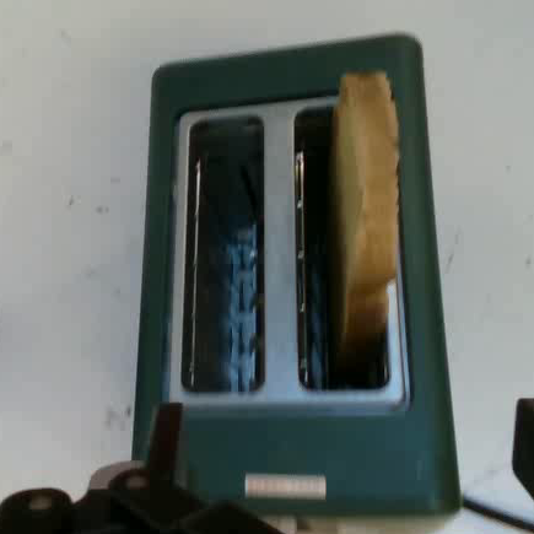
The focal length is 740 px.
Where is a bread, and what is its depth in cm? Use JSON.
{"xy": [365, 149], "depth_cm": 26.6}
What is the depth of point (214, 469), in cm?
28.7
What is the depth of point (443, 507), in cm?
26.8
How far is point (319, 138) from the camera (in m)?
0.338
